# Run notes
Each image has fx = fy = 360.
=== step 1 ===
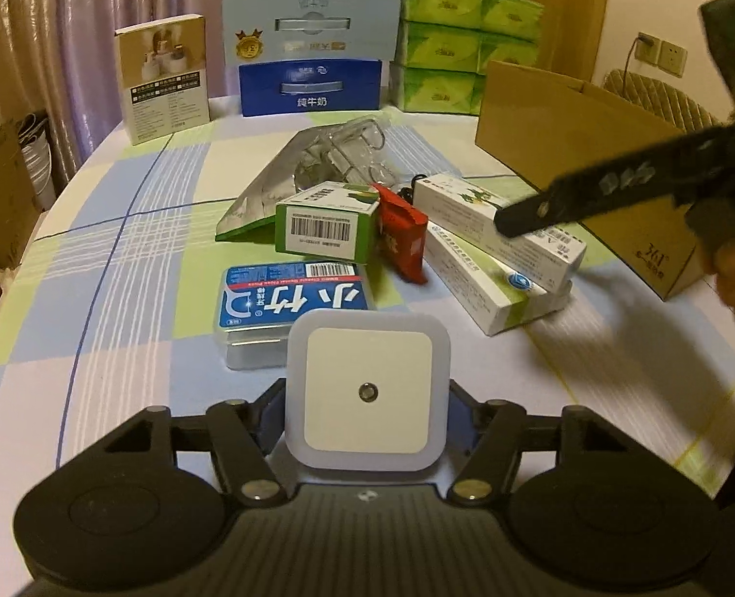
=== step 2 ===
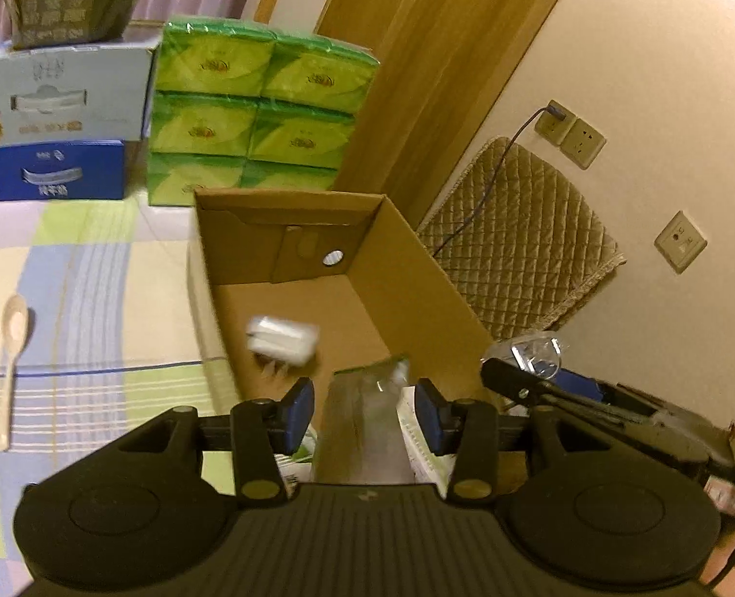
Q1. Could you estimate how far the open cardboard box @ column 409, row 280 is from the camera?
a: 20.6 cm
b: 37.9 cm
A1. b: 37.9 cm

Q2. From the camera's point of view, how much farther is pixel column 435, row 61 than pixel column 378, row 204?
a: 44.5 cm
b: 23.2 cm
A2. b: 23.2 cm

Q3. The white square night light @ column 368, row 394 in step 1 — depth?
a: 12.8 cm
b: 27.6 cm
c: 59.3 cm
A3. a: 12.8 cm

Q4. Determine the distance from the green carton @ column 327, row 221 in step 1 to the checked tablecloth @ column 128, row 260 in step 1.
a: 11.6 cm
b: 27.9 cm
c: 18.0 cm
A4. c: 18.0 cm

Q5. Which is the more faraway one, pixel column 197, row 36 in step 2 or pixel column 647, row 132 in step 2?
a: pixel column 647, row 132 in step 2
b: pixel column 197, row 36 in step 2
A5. a: pixel column 647, row 132 in step 2

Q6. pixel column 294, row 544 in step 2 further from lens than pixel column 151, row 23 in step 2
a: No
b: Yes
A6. a: No

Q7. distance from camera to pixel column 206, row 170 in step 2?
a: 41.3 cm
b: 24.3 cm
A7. a: 41.3 cm

